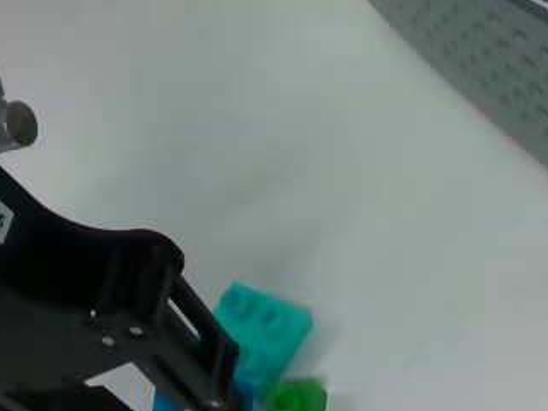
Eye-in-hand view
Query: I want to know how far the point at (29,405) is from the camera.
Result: approximately 282 millimeters
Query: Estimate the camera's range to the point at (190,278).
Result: approximately 367 millimeters
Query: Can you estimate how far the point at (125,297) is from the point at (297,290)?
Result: approximately 111 millimeters
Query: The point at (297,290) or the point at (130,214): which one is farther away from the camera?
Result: the point at (130,214)
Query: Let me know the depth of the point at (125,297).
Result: approximately 242 millimeters
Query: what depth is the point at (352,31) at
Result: approximately 403 millimeters
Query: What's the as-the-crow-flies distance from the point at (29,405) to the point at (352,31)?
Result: approximately 198 millimeters
